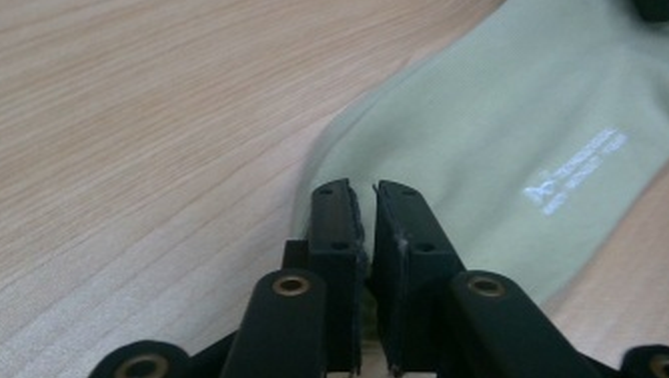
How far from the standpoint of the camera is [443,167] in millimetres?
113

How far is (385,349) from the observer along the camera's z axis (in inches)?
3.23

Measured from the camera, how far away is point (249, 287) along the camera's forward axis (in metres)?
0.109

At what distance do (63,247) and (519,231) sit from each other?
115 millimetres

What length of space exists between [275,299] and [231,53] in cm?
10.7

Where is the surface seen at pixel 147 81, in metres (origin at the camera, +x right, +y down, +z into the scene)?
(-0.061, -0.035, 0.140)

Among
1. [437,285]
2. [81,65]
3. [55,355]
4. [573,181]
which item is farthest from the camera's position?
[81,65]

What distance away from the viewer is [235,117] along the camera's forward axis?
13.6cm

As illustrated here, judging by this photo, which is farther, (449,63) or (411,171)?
(449,63)

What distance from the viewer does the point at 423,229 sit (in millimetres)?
81

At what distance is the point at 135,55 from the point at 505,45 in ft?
0.408

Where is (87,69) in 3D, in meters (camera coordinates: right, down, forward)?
(-0.081, -0.039, 0.140)

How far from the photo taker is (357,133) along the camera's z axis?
0.111 meters

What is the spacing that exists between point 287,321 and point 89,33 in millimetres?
136

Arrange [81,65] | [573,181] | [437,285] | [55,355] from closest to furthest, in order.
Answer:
[437,285] → [55,355] → [573,181] → [81,65]

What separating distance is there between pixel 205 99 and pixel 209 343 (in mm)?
76

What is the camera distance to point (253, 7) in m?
0.163

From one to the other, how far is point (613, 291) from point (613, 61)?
0.084 metres

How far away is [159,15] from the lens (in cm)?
15.6

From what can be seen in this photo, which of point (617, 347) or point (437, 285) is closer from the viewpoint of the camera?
point (437, 285)

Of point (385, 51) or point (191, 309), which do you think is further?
point (385, 51)

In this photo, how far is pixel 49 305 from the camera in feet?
0.332

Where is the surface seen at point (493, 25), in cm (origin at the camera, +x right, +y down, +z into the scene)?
(5.4, -5.6, 15.2)
